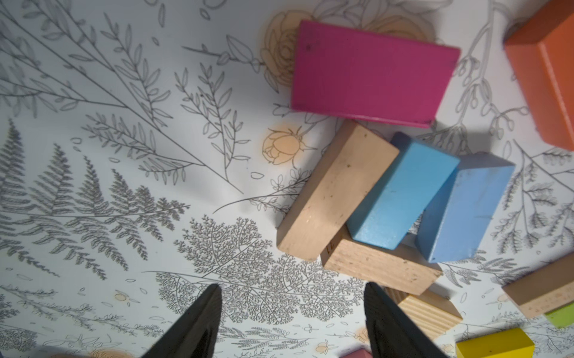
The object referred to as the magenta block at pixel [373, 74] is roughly 6 centimetres long.
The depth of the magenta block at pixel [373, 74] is 8 centimetres.
